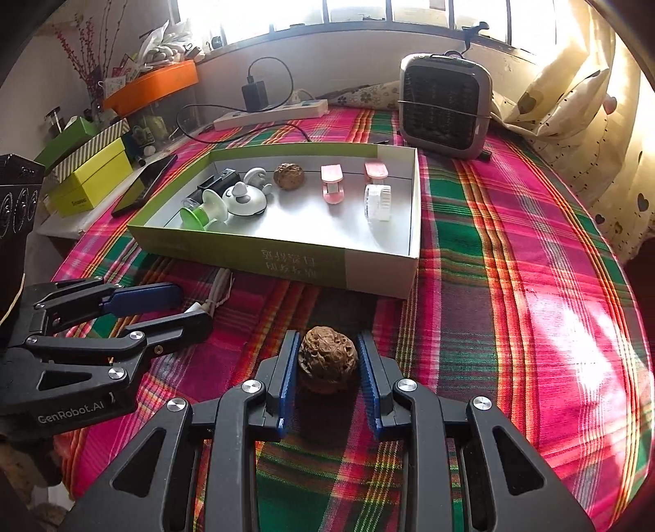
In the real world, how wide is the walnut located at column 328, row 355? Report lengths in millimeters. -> 25
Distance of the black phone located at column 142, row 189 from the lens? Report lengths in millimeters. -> 297
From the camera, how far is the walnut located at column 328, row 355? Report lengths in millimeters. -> 98
